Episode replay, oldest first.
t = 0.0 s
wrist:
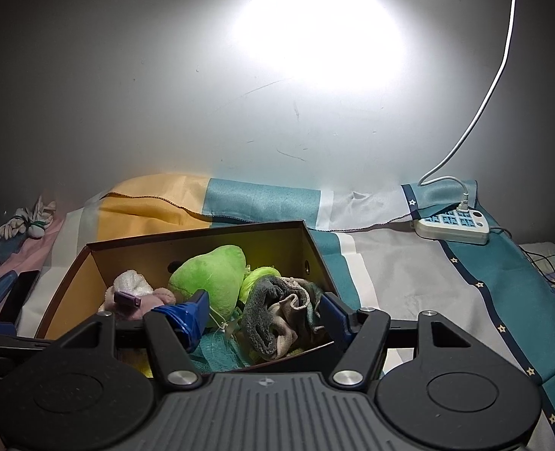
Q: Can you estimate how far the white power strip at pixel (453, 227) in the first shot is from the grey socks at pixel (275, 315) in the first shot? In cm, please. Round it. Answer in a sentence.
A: The white power strip at pixel (453, 227) in the first shot lies at a distance from the grey socks at pixel (275, 315) in the first shot of about 41 cm.
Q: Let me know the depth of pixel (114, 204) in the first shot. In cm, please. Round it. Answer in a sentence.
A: The z-distance from the camera to pixel (114, 204) in the first shot is 50 cm.
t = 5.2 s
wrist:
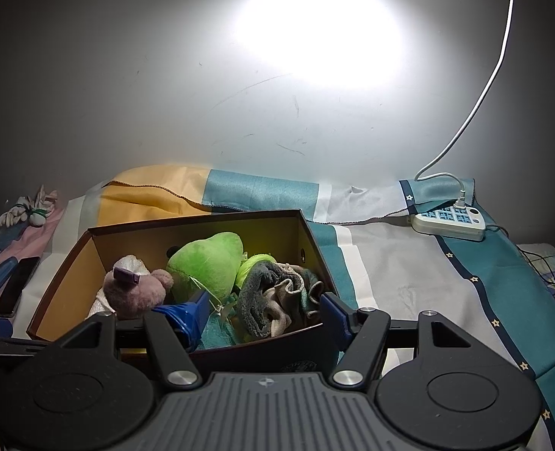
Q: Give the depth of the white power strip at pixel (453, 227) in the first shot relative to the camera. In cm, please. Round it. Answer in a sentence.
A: From where the picture was taken, the white power strip at pixel (453, 227) in the first shot is about 48 cm away.
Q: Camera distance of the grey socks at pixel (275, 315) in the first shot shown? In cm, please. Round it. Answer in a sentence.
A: In camera coordinates, the grey socks at pixel (275, 315) in the first shot shown has a depth of 30 cm.
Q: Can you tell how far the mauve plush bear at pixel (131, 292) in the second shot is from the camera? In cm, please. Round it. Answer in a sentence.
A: Measured from the camera, the mauve plush bear at pixel (131, 292) in the second shot is 20 cm away.
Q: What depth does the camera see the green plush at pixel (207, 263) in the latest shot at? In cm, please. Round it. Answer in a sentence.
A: From where the picture was taken, the green plush at pixel (207, 263) in the latest shot is about 29 cm away.
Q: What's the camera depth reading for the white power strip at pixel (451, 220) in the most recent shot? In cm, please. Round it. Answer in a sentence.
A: Seen from the camera, the white power strip at pixel (451, 220) in the most recent shot lies at a depth of 50 cm.
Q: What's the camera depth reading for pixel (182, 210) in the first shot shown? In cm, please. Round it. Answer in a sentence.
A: Seen from the camera, pixel (182, 210) in the first shot shown lies at a depth of 55 cm.
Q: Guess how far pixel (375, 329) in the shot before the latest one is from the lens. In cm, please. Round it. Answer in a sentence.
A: The estimated depth of pixel (375, 329) in the shot before the latest one from the camera is 8 cm.
